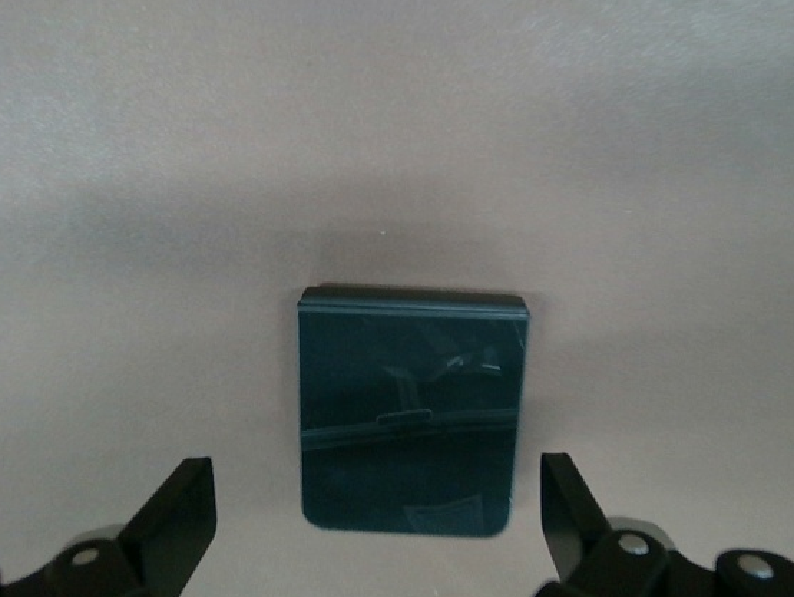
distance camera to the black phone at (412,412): 18 cm.
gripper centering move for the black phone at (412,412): 1 cm to the right, 1 cm up.
